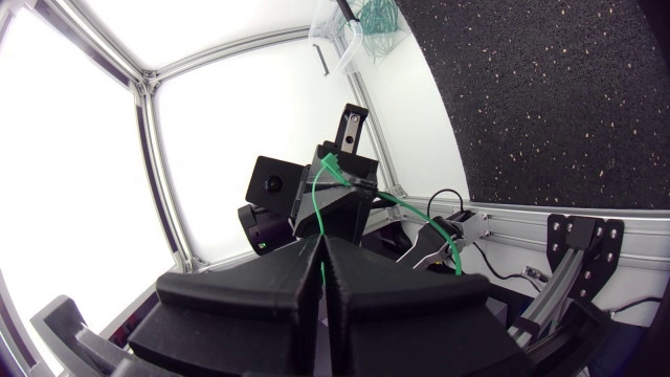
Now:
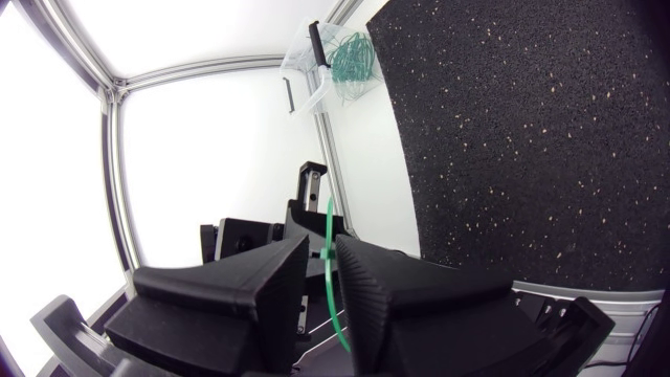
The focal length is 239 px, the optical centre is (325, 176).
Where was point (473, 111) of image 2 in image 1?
[498, 43]
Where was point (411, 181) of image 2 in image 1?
[452, 122]
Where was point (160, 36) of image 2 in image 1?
[185, 22]
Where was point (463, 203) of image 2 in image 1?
[504, 134]
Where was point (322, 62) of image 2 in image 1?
[351, 17]
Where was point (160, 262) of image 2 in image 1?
[208, 239]
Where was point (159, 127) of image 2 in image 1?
[196, 108]
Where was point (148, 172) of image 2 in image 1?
[189, 152]
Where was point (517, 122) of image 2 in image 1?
[539, 46]
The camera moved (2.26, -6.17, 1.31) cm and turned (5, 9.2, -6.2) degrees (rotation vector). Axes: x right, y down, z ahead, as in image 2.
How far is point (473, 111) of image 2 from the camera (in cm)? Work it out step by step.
Match in image 1: (498, 43)
Lens distortion: too large to triangulate
Depth by eye ≈ 32.1 cm
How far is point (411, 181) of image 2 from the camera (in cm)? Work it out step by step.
Match in image 1: (452, 122)
Lens distortion: too large to triangulate
Depth by eye ≈ 49.8 cm
